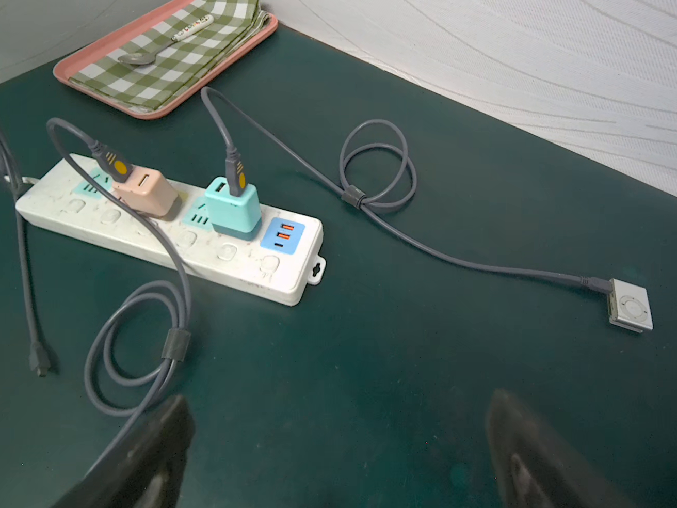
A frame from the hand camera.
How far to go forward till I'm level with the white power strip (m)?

0.200

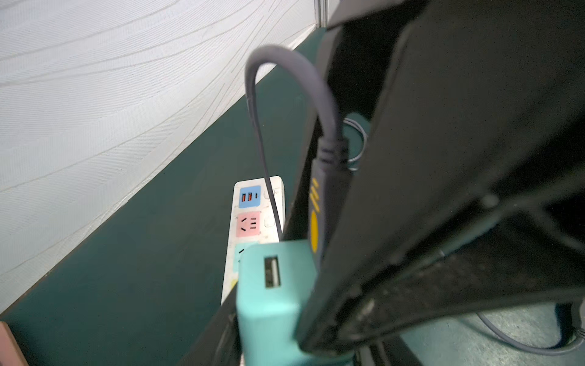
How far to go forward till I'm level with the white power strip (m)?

0.167

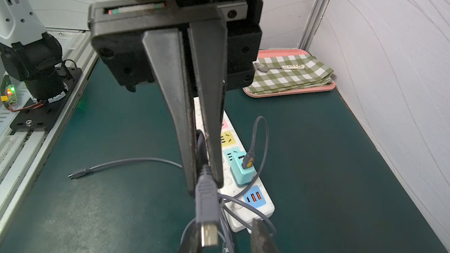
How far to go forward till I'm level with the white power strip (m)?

0.316

